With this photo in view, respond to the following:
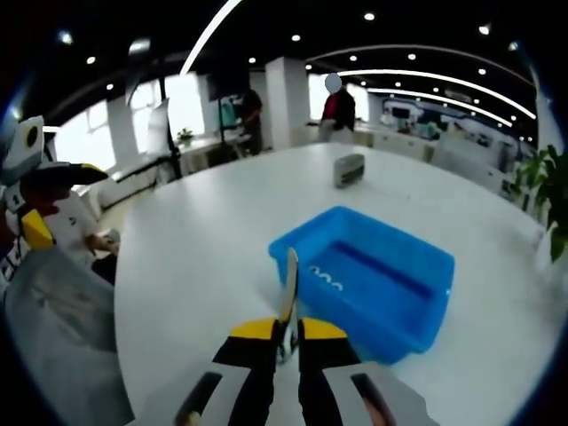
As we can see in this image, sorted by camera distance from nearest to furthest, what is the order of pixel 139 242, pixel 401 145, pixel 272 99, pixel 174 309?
pixel 174 309
pixel 139 242
pixel 401 145
pixel 272 99

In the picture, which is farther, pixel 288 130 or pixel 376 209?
pixel 288 130

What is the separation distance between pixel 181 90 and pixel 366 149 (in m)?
3.89

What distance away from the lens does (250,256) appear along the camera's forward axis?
0.26 metres

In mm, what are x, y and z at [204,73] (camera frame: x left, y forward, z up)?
(1739, 2730, 3252)

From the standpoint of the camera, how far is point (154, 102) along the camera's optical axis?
2369mm

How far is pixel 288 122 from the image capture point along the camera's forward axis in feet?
11.49

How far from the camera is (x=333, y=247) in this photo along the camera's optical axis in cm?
25.2

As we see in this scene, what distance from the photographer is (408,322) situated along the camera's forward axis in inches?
5.65

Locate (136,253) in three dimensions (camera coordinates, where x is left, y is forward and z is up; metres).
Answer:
(0.286, 0.273, -0.052)

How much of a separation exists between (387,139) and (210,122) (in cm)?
345.1

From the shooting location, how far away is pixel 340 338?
7.9 cm

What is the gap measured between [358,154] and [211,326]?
489 millimetres

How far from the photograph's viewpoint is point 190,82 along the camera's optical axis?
2674mm

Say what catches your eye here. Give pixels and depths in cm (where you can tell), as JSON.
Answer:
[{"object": "blue container", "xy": [373, 276], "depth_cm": 20.5}, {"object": "tweezers", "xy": [290, 284]}]

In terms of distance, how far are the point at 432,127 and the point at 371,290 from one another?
5370mm

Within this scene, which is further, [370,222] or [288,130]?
[288,130]

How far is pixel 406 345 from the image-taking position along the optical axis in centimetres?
9.8
